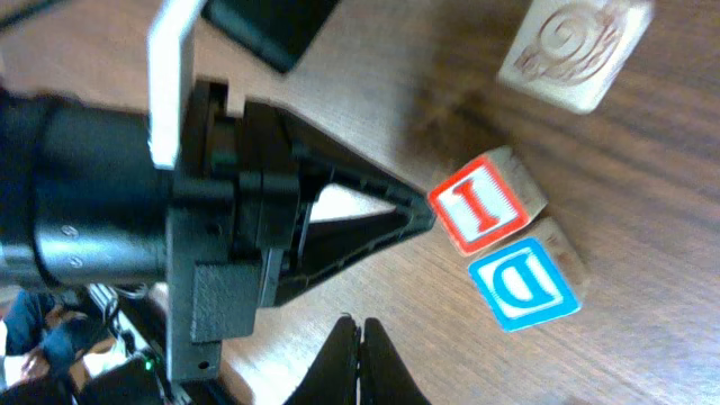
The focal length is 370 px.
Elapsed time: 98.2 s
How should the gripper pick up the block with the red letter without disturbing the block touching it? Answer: Close the jaws gently on its free sides and lift it straight up, away from its neighbour.
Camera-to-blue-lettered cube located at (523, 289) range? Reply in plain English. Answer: Seen from the camera, the blue-lettered cube located at (523, 289) lies at a depth of 5.1 in.
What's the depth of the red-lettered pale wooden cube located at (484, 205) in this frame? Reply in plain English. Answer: The photo places the red-lettered pale wooden cube located at (484, 205) at a depth of 5.2 in.
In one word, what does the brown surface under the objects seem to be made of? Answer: Wood
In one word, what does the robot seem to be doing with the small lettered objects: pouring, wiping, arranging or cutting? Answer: Arranging
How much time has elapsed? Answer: The elapsed time is 98.2 seconds.
